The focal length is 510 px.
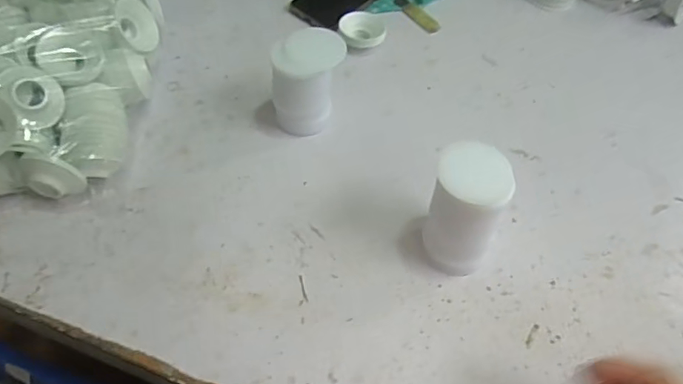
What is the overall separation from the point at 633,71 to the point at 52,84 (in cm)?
65.5

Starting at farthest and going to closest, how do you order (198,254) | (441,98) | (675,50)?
1. (675,50)
2. (441,98)
3. (198,254)

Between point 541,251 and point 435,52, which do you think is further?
point 435,52

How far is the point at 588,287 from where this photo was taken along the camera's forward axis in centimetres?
46.2

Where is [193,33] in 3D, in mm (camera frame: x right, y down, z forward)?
(-186, -199, 647)

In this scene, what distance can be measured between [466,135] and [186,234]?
1.018 ft

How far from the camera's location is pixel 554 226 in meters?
0.500

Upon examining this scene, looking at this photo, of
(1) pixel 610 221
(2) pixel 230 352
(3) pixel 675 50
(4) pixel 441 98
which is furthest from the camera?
(3) pixel 675 50

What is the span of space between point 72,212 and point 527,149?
1.524 ft

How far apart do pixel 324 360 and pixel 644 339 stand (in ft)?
0.888

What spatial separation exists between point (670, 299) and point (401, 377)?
254mm

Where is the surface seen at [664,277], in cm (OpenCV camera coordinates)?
(29.6, 7.9, 47.2)

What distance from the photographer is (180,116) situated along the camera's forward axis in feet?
1.836

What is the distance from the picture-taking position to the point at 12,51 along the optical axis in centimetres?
47.1

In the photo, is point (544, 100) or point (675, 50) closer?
point (544, 100)

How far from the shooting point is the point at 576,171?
1.781 ft

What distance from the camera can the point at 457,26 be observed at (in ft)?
2.220

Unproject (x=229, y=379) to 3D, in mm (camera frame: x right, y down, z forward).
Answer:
(-87, 145, 398)

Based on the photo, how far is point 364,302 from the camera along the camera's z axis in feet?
1.450

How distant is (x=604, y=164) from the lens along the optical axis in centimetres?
55.2

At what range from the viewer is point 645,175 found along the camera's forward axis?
54.8cm

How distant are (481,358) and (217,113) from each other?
36.5cm

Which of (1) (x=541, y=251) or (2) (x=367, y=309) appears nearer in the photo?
(2) (x=367, y=309)
